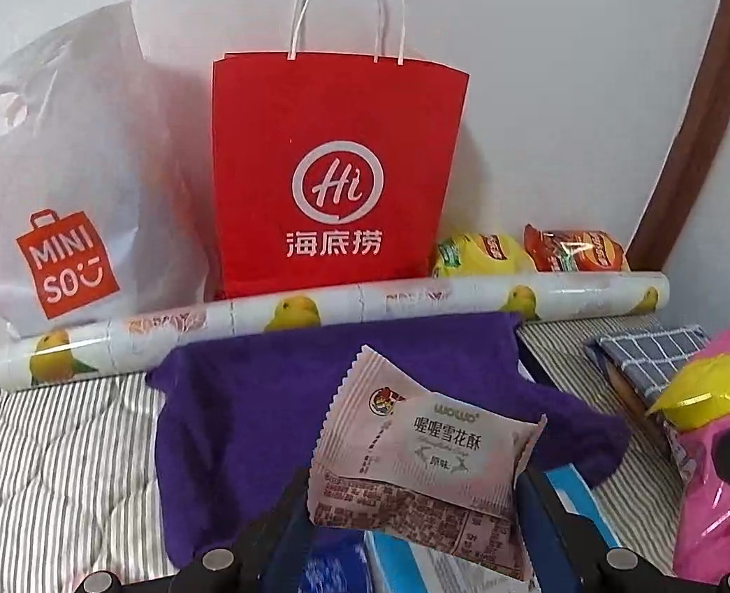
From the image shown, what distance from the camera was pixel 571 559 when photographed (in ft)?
0.213

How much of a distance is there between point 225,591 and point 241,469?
258 mm

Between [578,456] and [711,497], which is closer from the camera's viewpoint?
[711,497]

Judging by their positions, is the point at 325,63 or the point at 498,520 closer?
the point at 498,520

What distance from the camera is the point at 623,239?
683 mm

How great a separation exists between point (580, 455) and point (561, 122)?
0.446 meters

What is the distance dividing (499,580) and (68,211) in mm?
416

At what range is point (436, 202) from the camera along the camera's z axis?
42.7cm

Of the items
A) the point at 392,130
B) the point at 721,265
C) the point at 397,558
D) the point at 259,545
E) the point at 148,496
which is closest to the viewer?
the point at 259,545

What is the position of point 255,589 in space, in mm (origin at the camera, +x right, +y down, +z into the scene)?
(-23, 54, 65)

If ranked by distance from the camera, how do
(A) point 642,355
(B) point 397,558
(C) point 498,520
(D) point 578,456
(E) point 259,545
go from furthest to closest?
(A) point 642,355 → (D) point 578,456 → (B) point 397,558 → (C) point 498,520 → (E) point 259,545

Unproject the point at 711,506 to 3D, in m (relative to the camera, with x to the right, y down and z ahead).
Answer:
(0.109, 0.062, 0.090)

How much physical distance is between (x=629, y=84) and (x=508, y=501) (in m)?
0.639

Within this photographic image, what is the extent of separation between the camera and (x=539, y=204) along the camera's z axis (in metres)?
0.598

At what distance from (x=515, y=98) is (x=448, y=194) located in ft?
0.522

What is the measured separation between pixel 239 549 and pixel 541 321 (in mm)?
487

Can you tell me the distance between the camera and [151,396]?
0.360 m

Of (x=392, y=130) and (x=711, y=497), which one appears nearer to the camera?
(x=711, y=497)

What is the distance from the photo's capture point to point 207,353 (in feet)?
1.206

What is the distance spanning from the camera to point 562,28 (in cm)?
42.7

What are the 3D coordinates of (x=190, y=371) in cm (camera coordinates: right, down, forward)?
(-14.9, 5.9, 33.9)

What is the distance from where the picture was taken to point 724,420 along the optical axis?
0.328 ft

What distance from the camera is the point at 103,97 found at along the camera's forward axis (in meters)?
0.260
